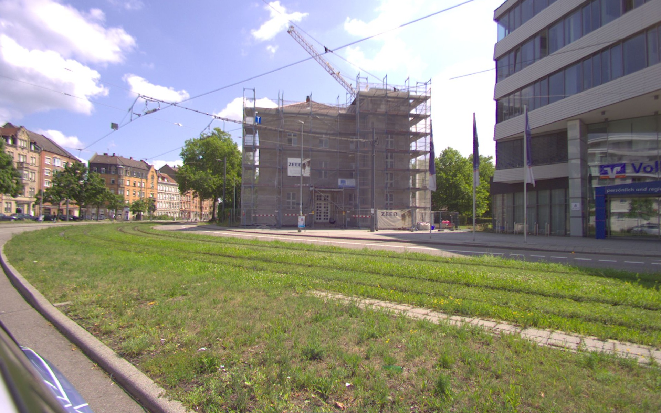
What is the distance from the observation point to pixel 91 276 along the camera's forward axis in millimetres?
7553

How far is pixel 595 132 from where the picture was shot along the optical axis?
2705cm

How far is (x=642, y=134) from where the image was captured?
77.9ft

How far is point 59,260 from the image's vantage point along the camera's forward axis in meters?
10.5

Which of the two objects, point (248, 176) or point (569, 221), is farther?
point (248, 176)

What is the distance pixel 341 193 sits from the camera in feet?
129

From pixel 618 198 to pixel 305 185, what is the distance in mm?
27753

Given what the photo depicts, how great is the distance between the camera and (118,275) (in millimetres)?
8275

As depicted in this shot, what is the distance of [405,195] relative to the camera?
39019mm

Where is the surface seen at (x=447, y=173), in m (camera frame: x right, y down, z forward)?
(23.10, -5.89, 64.79)

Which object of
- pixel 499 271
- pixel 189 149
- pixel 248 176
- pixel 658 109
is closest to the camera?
pixel 499 271

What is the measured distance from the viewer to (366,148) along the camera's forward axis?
130ft

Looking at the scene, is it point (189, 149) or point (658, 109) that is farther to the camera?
point (189, 149)

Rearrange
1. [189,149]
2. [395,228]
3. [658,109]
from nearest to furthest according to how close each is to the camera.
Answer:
[658,109]
[395,228]
[189,149]

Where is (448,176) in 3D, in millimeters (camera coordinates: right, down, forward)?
(22560, -5121, 63105)

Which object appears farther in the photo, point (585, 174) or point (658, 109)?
point (585, 174)

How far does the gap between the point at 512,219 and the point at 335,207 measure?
58.2 feet

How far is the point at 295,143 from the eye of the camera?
4306 cm

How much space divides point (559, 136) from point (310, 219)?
950 inches

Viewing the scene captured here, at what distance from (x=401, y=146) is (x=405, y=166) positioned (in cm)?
232

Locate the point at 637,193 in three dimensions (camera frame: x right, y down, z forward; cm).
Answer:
(1982, -75, 2180)

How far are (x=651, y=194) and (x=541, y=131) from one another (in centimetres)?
831

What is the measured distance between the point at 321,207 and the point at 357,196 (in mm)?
4907
